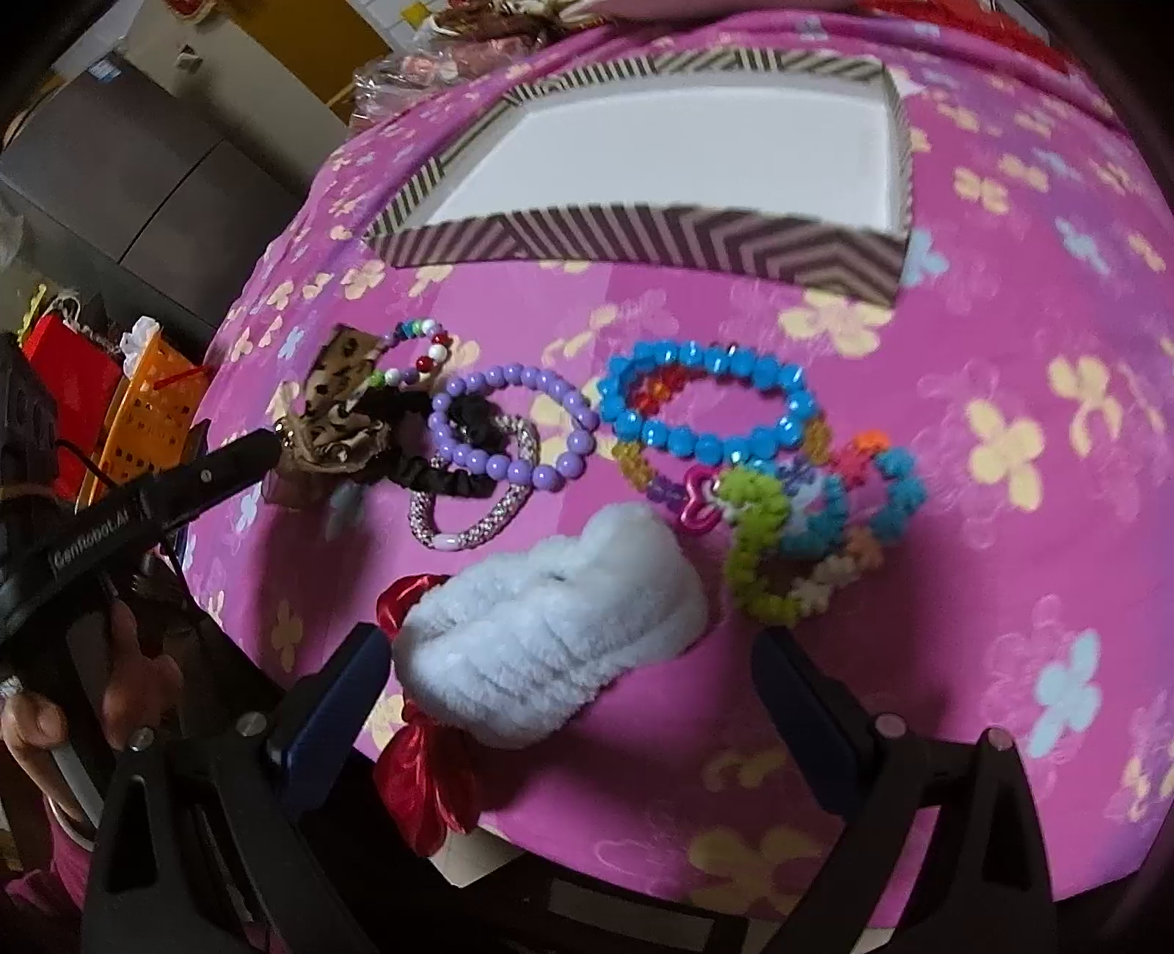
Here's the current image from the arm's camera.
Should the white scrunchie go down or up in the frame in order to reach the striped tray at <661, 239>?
up

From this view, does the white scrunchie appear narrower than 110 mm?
yep

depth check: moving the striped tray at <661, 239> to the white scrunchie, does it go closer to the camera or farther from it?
closer

